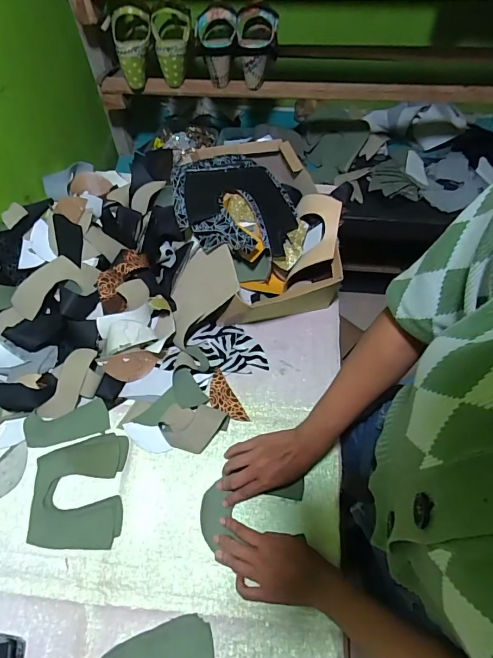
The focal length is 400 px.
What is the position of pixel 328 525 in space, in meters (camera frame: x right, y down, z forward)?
(0.111, 0.268, 0.582)

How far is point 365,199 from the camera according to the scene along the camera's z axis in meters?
1.035

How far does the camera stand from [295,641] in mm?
539

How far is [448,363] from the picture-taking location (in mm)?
284

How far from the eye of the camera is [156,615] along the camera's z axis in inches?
21.28

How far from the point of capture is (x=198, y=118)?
3.960ft

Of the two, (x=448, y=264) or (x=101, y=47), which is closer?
(x=448, y=264)

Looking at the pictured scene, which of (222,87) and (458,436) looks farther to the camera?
(222,87)

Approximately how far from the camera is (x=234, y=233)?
64.4 centimetres

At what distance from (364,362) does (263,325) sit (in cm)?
26.8

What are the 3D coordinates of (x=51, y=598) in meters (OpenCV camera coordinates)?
(-0.260, 0.356, 0.542)

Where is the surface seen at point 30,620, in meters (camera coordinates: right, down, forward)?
(-0.282, 0.378, 0.530)

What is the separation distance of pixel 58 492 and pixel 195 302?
35.4 cm

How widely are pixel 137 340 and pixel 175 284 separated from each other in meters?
0.128

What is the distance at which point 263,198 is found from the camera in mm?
707

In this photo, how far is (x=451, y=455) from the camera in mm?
267

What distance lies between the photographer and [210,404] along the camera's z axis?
66.3cm

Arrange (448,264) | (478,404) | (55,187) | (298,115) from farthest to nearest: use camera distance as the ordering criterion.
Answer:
(298,115)
(55,187)
(448,264)
(478,404)

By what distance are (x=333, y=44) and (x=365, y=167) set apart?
0.306 m

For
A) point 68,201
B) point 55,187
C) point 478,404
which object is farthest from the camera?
point 55,187

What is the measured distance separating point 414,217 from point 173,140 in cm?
64.1

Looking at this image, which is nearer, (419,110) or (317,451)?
(317,451)

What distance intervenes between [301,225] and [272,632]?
59.9 centimetres
